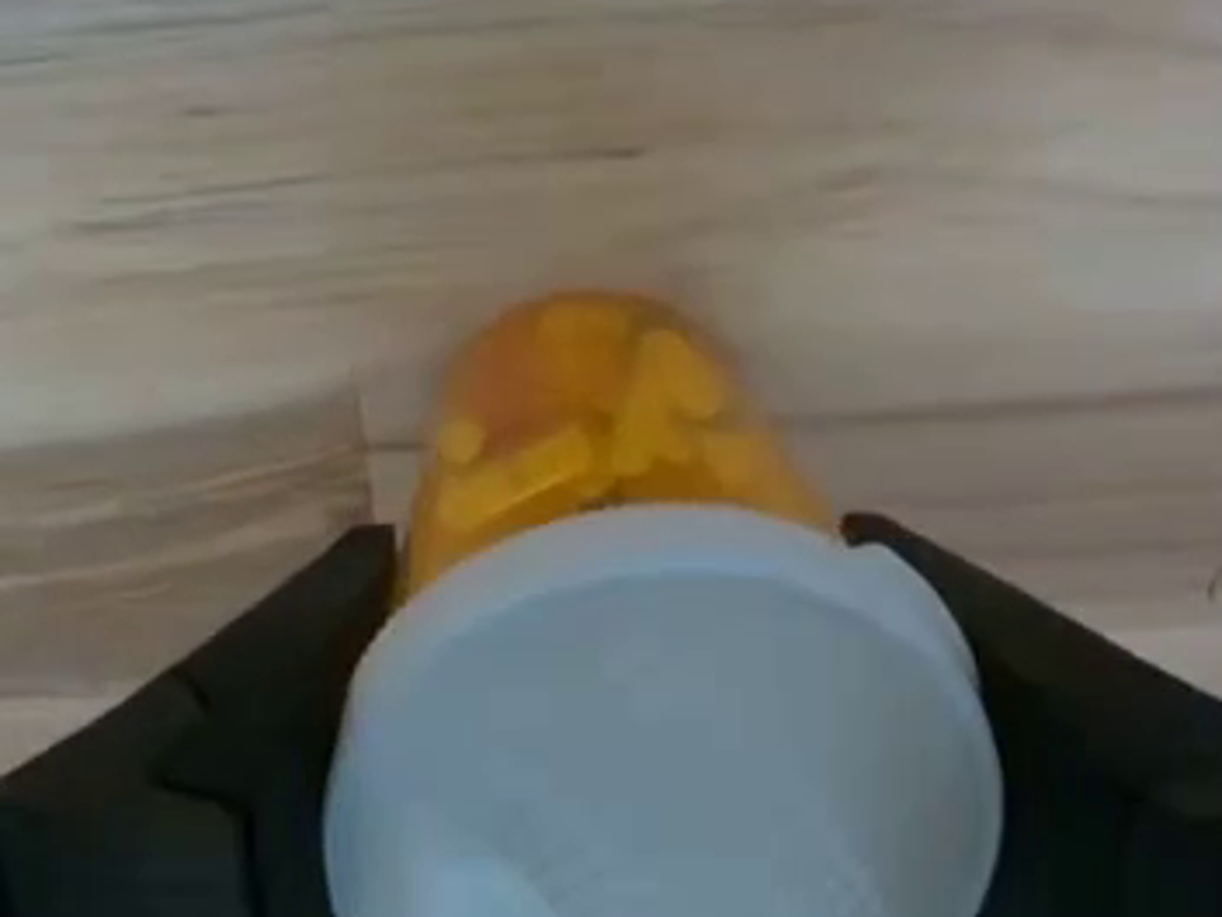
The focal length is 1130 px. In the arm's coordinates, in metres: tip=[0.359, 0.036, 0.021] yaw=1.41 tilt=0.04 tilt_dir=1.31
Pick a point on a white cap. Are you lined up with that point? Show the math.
White cap: pixel (650, 738)
Going straight down, the gripper lands at: (607, 578)
Offset right in the picture: about -0.001 m
Offset up in the picture: about 0.009 m, after correcting for the viewing angle (in raw pixels, the point is below the landing spot)
Picture right, in the arm's axes = (cos(yaw), sin(yaw)) = (cos(1.41), sin(1.41)) = (0.160, 0.987)
Picture up, in the arm's axes = (-sin(yaw), cos(yaw)) = (-0.987, 0.160)
Move = offset right * picture right + offset up * picture up = -0.001 * (0.160, 0.987) + 0.009 * (-0.987, 0.160) = (-0.009, 0.000) m
Goal = tip + move = (0.359, 0.036) + (-0.009, 0.000) = (0.350, 0.036) m
Length of the move = sqrt((-0.009)^2 + 0.000^2) = 0.009 m
Lined up (within 0.02 m)? 0.009 < 0.02, so yes
